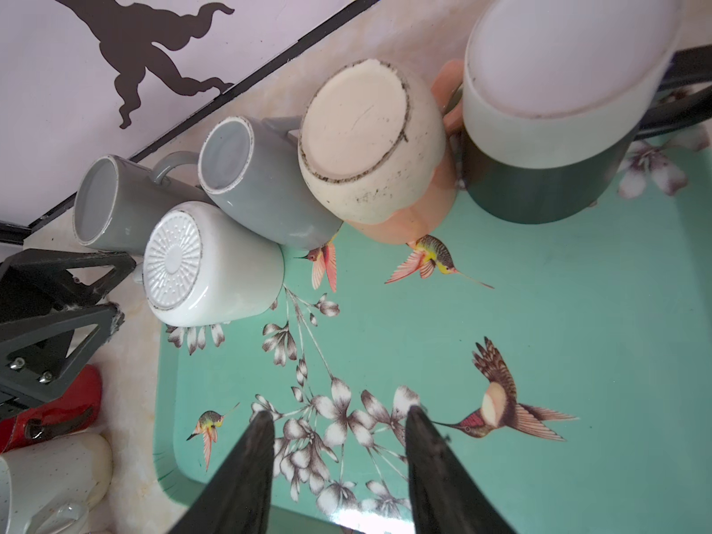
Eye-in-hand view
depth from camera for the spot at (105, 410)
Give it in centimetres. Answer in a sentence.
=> The estimated depth of the spot at (105, 410) from the camera is 39.0cm.
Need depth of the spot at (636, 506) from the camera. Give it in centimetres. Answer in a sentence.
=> The camera sees the spot at (636, 506) at a depth of 17.2cm.
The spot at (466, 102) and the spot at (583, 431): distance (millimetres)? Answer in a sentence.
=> The estimated distance from the spot at (583, 431) to the spot at (466, 102) is 185mm.
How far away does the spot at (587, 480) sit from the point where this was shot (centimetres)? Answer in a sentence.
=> Looking through the camera, the spot at (587, 480) is about 18.1cm away.
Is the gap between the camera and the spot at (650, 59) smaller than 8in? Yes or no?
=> yes
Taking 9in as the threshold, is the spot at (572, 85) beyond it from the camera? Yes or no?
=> no
